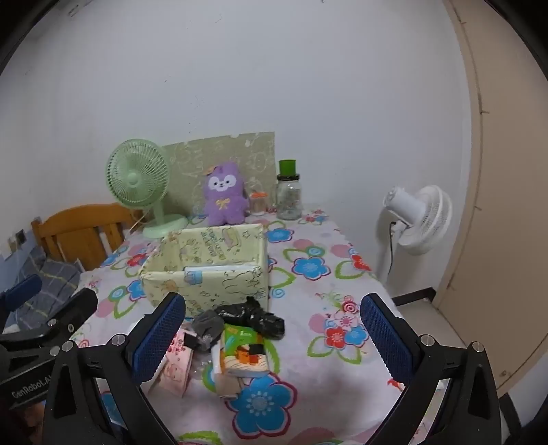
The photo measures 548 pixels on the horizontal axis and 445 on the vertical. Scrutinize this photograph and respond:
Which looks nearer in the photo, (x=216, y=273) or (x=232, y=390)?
(x=232, y=390)

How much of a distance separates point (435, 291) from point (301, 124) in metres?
1.338

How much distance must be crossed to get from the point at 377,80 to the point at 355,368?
3.048 feet

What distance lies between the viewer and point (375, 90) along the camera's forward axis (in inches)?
24.33

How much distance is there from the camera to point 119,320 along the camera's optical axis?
29.7 centimetres

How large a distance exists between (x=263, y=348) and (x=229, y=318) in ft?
0.209

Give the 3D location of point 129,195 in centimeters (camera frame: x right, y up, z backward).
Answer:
(-41.8, 11.4, -50.8)

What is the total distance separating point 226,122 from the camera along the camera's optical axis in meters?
0.655

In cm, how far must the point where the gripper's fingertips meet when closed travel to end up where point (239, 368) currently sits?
14.6

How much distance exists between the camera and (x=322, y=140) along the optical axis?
0.704 metres

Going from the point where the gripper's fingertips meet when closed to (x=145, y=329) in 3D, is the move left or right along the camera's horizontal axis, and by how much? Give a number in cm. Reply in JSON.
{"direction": "left", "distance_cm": 5.4}

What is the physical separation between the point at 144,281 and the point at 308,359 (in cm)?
26.2

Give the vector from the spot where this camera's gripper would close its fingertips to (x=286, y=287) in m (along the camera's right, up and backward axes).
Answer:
(0.025, -0.061, -0.256)

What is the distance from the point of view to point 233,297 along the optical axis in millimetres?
292

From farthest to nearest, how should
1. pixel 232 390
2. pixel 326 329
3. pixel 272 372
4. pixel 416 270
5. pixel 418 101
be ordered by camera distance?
pixel 416 270, pixel 418 101, pixel 326 329, pixel 272 372, pixel 232 390

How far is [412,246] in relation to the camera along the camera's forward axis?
64.0 centimetres

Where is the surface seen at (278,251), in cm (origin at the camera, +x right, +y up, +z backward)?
(1.5, -4.0, -50.4)

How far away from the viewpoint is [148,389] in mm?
189

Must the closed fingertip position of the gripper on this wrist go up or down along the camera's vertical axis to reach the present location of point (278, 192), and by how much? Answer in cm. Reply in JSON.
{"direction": "up", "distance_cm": 16.8}

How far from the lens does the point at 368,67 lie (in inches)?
22.56

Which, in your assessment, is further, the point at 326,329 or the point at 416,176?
the point at 416,176

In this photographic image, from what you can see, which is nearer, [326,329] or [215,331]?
[215,331]

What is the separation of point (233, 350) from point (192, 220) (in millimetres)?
587

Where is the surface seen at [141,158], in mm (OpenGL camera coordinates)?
(-362, 210, -476)

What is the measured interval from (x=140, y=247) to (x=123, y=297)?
9.62 inches

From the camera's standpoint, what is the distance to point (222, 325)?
0.840 feet

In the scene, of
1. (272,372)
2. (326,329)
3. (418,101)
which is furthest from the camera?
(418,101)
